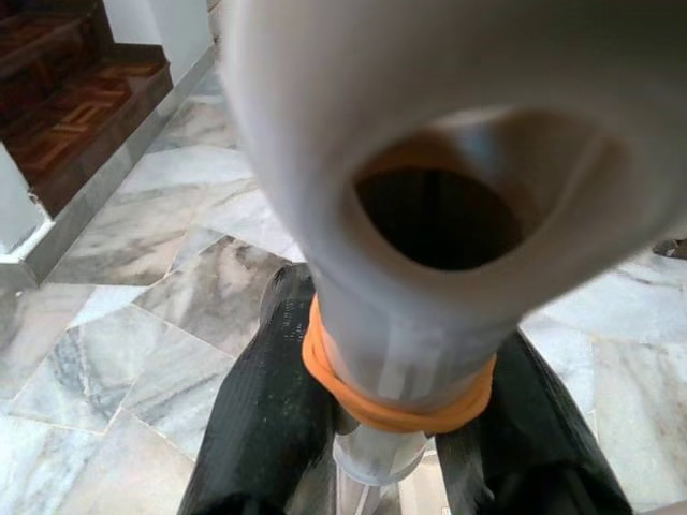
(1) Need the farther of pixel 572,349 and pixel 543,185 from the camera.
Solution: Comparing pixel 572,349 with pixel 543,185, the object at greater depth is pixel 572,349.
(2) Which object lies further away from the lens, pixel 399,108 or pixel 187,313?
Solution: Of pixel 399,108 and pixel 187,313, the one sitting further away is pixel 187,313.
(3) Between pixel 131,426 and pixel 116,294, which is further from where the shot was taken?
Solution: Between pixel 116,294 and pixel 131,426, the more distant from the lens is pixel 116,294.
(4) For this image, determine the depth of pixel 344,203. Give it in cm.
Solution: Pixel 344,203 lies at roughly 5.3 cm from the camera.
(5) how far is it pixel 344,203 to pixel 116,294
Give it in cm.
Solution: Between pixel 344,203 and pixel 116,294, the distance is 119.3 cm.
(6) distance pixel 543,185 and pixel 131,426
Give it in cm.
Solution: Measured in 3D, the distance from pixel 543,185 to pixel 131,426 is 95.0 cm.
